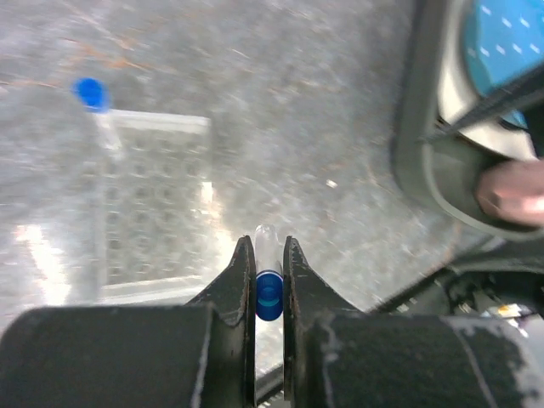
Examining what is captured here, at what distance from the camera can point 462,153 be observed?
1.374 feet

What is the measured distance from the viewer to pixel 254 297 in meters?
0.105

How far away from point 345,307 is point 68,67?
26.0 centimetres

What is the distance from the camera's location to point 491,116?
201 millimetres

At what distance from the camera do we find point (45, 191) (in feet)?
0.765

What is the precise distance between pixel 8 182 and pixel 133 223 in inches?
3.33

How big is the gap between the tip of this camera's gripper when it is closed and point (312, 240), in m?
0.189

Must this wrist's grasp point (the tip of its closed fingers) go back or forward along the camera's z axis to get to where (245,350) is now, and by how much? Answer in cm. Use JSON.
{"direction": "back", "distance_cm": 6.8}

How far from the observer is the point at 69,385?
0.099 feet

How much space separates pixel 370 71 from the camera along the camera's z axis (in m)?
0.360

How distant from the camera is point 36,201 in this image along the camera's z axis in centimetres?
23.1

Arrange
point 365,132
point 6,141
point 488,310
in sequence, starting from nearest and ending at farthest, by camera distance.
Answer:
point 6,141, point 365,132, point 488,310

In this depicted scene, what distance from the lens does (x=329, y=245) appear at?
34.4cm

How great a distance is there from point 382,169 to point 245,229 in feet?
0.568

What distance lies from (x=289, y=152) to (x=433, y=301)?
0.269 m

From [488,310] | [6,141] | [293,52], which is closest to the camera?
[6,141]

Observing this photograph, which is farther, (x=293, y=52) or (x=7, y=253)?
(x=293, y=52)

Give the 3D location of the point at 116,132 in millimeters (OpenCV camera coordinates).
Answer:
(-122, -55, 250)

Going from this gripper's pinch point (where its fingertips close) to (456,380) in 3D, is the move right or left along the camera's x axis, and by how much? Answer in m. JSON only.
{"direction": "right", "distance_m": 0.018}

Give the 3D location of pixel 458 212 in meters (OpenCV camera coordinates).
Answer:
(0.183, 0.007, 0.335)

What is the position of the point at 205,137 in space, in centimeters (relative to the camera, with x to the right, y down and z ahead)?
(-6.1, -5.8, 28.3)

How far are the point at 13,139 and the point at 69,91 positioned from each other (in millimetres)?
50

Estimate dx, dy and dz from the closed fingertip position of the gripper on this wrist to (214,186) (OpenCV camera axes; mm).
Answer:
(-52, -35, 138)

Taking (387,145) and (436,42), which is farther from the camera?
(387,145)

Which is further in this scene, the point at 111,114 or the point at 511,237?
the point at 511,237

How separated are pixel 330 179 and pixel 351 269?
100mm

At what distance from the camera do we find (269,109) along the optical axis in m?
0.308
